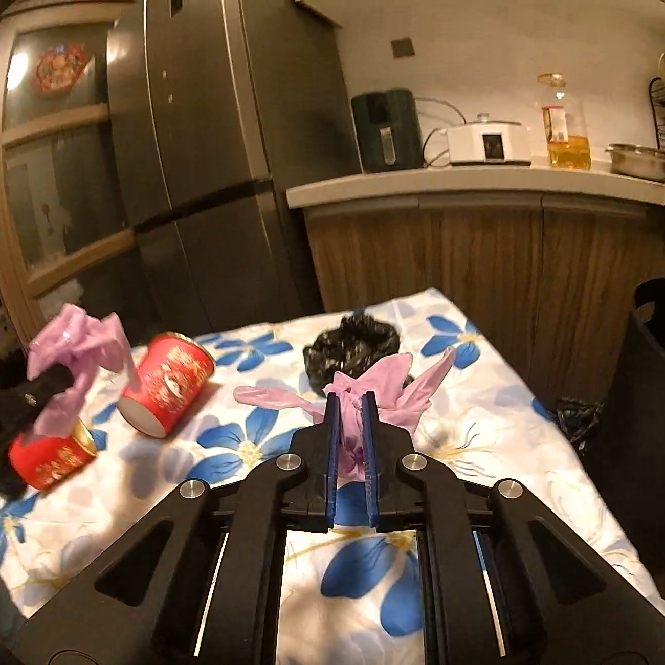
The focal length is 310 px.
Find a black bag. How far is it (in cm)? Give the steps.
Location: (349, 349)
Endpoints: (307, 375), (387, 323)
Apparent size = √((387 - 307)² + (375 - 323)²) = 95 px
Actual size ≈ 8.5 cm
Distance from the camera = focal length × actual size / apparent size = 310 × 8.5 / 95 = 27.7 cm
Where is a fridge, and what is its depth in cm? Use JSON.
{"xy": [229, 109], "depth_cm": 58.6}
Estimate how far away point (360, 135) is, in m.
0.916
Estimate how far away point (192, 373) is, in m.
0.249
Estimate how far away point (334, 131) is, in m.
0.981
